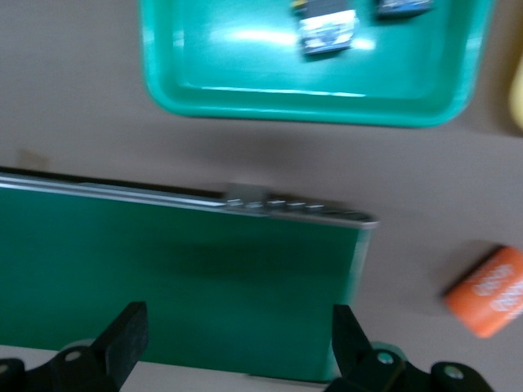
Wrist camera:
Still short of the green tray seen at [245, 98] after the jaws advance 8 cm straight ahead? yep
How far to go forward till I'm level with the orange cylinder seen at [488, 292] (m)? 0.118 m
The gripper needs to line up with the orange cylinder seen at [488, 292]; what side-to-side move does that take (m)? right 0.218 m
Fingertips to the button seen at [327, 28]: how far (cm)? 20.1 cm
